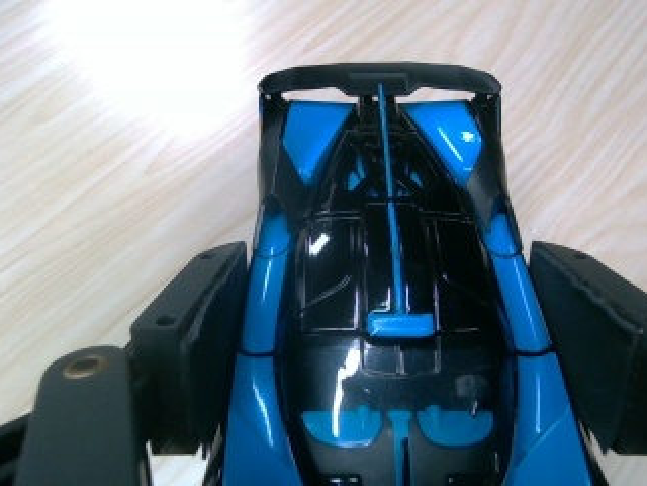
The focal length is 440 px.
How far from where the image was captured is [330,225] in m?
0.090

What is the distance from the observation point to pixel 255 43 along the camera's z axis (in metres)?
0.233

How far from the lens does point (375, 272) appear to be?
85mm

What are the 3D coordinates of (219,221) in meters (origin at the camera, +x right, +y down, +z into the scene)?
(-0.043, -0.009, 0.187)

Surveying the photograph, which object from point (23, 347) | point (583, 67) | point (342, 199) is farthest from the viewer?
point (583, 67)

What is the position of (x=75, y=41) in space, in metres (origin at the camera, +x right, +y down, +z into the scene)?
(-0.135, -0.110, 0.244)

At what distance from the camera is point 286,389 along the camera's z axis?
0.080 metres

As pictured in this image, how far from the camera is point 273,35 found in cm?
23.4

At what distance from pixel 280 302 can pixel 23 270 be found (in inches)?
5.91

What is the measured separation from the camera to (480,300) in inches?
3.28

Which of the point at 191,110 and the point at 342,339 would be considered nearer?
the point at 342,339

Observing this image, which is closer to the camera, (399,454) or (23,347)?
(399,454)

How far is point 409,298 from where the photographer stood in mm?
83

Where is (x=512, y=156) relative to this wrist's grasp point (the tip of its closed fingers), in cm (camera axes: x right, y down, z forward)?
(6.8, -4.5, 7.6)

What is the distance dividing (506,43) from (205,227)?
17.5cm

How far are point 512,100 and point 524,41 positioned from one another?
4.1 centimetres

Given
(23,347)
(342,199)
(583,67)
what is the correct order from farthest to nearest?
(583,67) → (23,347) → (342,199)

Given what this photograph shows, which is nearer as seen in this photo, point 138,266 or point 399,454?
point 399,454

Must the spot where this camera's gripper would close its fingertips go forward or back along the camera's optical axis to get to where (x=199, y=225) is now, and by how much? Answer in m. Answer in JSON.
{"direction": "forward", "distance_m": 0.074}

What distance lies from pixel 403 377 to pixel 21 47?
0.908ft

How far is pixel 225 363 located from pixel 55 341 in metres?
0.124

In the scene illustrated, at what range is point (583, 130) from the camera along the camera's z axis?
7.54 inches

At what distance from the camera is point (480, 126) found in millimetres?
96

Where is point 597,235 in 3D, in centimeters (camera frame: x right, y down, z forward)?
(10.9, -0.3, 16.9)

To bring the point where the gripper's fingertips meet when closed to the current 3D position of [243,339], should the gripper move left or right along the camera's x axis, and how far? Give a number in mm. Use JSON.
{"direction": "left", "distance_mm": 30}

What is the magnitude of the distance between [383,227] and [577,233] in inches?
4.81

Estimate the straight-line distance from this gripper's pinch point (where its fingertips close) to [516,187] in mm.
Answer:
101
